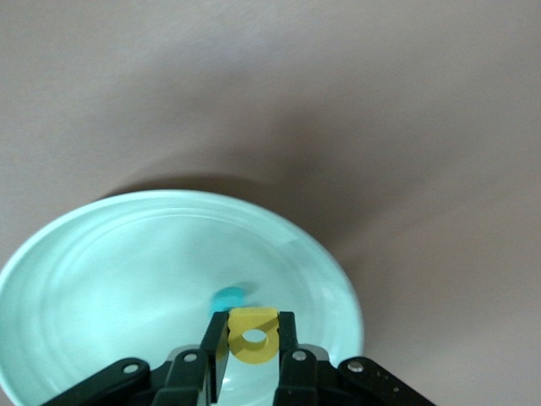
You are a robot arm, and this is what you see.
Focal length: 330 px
Work out how far the spot at column 248, row 325 is from the camera's viewpoint.
A. 21 cm
B. 30 cm
C. 10 cm
D. 14 cm
D.

Taking depth into account, what's the distance between the green plate located at column 127, row 271 and the teal letter located at column 228, row 296?
A. 4 cm
B. 3 cm
C. 6 cm
C.

Checking: how far is the green plate located at column 127, row 271 from my camera right now?
A. 5 cm
B. 3 cm
C. 18 cm
D. 10 cm
C.

Depth reading at the teal letter located at column 228, row 296?
A. 18 cm
B. 10 cm
A.

Find the depth of the spot at column 420, row 42.
A. 8 cm
B. 28 cm
C. 15 cm
C.

From this vantage point, how far off is the spot at column 370, row 222?
A. 19 cm
B. 40 cm
A.

